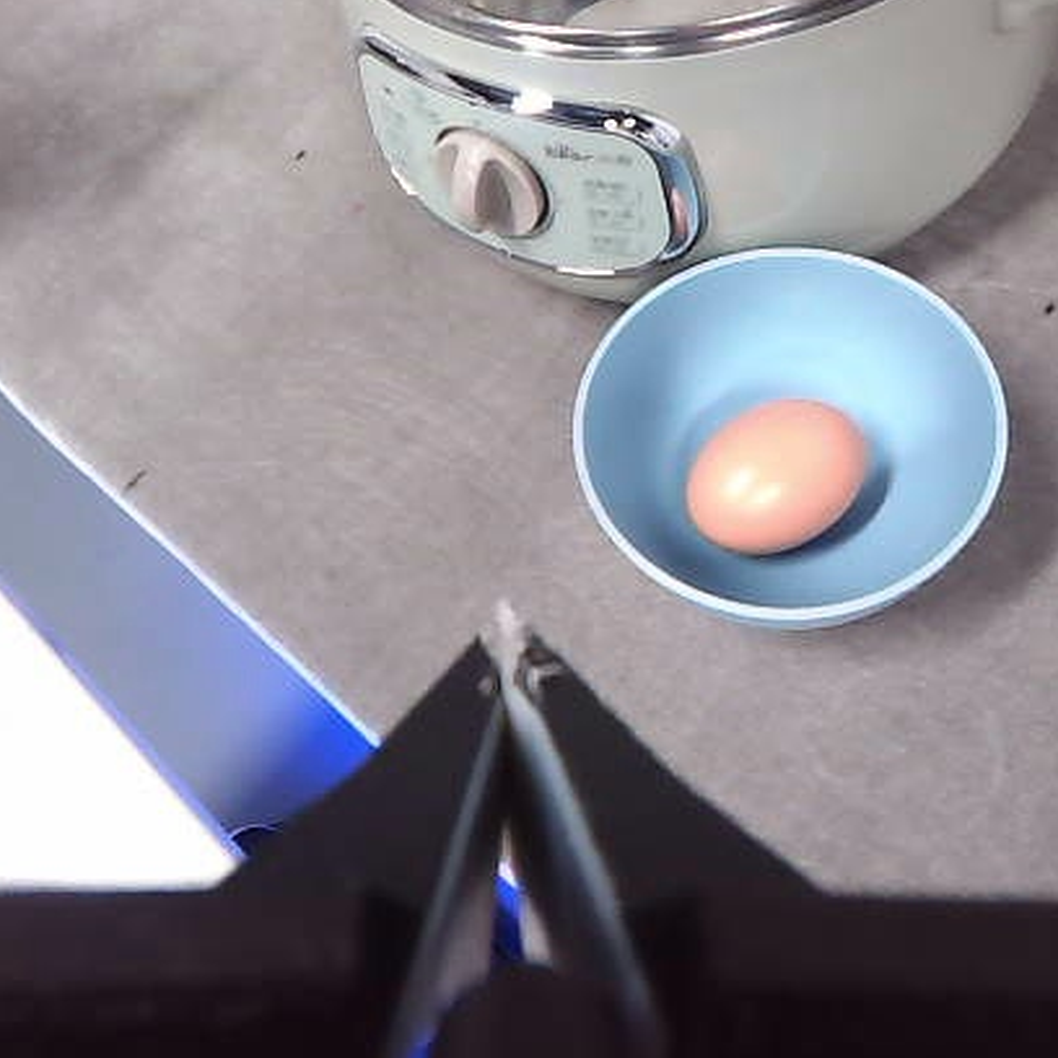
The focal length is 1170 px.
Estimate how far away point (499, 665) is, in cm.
12.0
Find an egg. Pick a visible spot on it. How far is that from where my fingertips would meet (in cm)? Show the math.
Where the fingertips would meet: at (510, 663), depth ≈ 13.4 cm
Egg: at (776, 475), depth ≈ 34.1 cm
Forward = object depth - fingertip depth = 34.1 - 13.4 = 20.7 cm
Right of the fingertips ≈ 7.8 cm
Down from the fingertips ≈ -1.5 cm
Straight-line distance = √(forward² + right² + down²) = √(20.7² + 7.8² + (-1.5)²) = 22.2 cm
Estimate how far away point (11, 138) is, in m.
0.529
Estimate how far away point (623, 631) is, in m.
0.369
